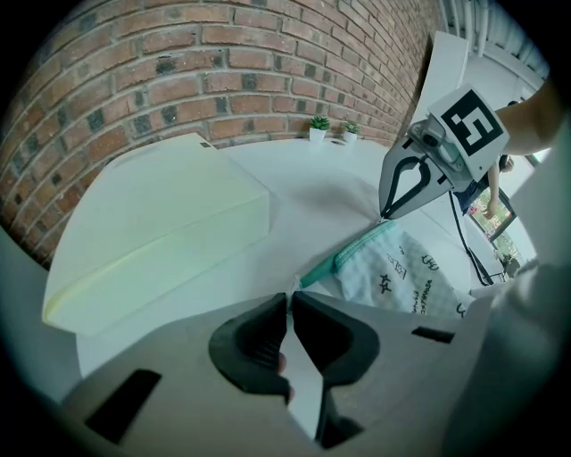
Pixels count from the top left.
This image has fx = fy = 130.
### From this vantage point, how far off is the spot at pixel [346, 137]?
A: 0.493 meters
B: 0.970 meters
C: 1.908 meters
A: 0.493 meters

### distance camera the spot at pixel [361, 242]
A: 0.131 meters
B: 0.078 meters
A: 0.131 meters

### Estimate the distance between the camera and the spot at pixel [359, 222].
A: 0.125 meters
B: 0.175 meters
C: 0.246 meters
B: 0.175 meters

